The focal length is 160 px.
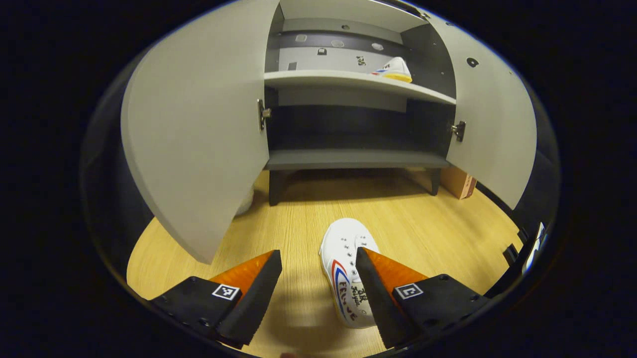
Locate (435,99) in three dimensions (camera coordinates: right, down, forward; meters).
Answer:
(0.341, -0.268, 0.311)

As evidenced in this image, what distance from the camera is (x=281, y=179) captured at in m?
0.383

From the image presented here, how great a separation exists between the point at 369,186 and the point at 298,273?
0.361m

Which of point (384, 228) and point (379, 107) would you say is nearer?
point (384, 228)

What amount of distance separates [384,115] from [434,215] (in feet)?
1.401

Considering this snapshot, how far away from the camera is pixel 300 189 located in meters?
0.469

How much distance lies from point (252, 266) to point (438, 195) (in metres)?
0.558

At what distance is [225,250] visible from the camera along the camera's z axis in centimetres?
25.9

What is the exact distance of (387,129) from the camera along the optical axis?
539 millimetres

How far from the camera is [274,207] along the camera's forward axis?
0.395m

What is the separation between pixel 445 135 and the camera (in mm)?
360

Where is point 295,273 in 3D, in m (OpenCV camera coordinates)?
(-0.040, 0.181, 0.229)

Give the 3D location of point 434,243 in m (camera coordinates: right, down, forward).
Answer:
(0.263, 0.162, 0.262)

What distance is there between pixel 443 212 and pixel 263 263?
481 mm

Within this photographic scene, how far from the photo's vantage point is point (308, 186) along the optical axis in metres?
0.483

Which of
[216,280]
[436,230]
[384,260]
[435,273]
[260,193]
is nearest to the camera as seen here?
[216,280]

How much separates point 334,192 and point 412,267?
31.0cm

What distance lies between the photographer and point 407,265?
22.7cm

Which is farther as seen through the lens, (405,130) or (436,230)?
(405,130)

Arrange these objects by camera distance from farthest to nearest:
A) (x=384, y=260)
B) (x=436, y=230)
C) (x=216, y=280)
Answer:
1. (x=436, y=230)
2. (x=384, y=260)
3. (x=216, y=280)

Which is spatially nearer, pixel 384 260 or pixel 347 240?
pixel 384 260

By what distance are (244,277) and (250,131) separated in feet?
0.741

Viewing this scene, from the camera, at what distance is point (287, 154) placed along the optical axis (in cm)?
36.6
